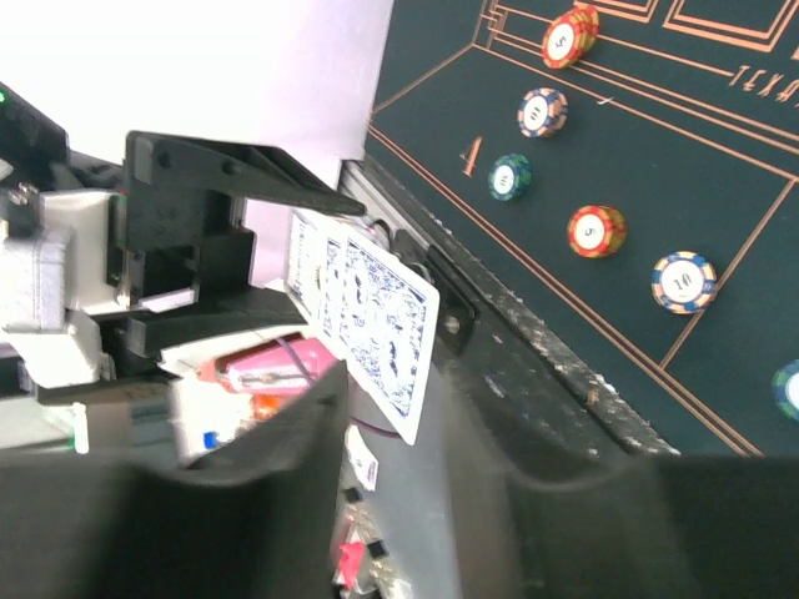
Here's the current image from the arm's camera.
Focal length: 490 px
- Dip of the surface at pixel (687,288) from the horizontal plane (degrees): 2
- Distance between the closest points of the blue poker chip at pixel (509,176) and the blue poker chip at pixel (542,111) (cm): 3
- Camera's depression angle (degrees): 29
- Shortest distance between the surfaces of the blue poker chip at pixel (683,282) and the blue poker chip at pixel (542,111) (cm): 15
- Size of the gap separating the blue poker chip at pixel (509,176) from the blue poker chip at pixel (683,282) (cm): 16
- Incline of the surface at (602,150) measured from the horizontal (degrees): 0
